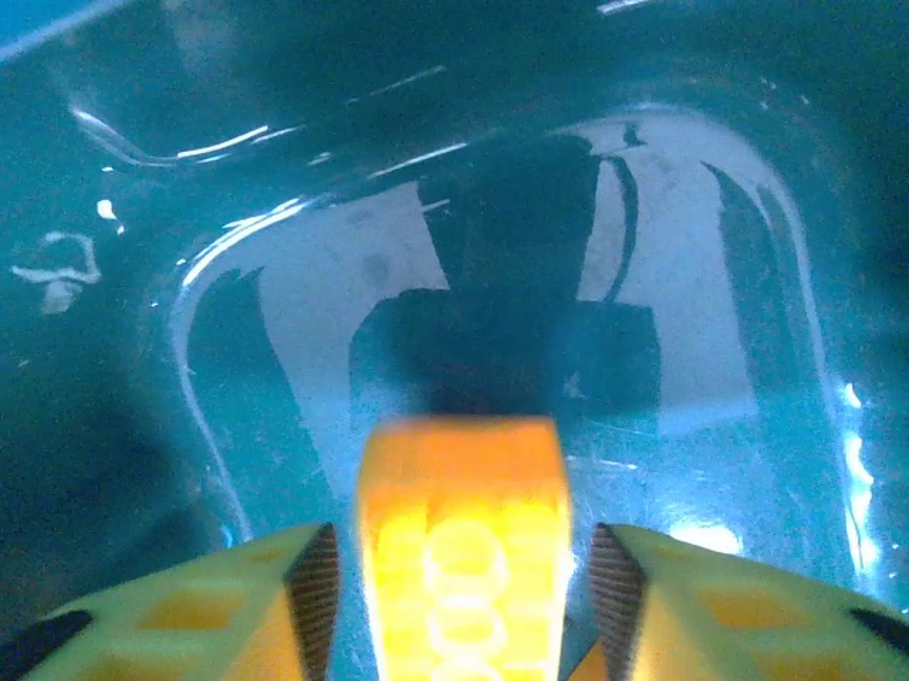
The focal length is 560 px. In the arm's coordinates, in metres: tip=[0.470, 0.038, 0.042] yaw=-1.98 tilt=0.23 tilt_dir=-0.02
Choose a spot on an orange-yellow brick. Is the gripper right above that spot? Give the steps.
Orange-yellow brick: at (460, 483)
Going straight down, the gripper lands at: (464, 552)
Error right in the picture ≈ 0.000 m
Error up in the picture ≈ 0.015 m
Picture right, in the arm's axes = (cos(yaw), sin(yaw)) = (cos(-1.98), sin(-1.98)) = (-0.398, -0.917)
Picture up, in the arm's axes = (-sin(yaw), cos(yaw)) = (0.917, -0.398)
Move = error right × picture right + error up × picture up = 0.000 × (-0.398, -0.917) + 0.015 × (0.917, -0.398) = (0.014, -0.006) m
New position = tip + move = (0.470, 0.038) + (0.014, -0.006) = (0.484, 0.032) m
Distance to move = √(0.014² + (-0.006)²) = 0.015 m
Lined up (within 0.02 m)? 0.015 < 0.02, so yes
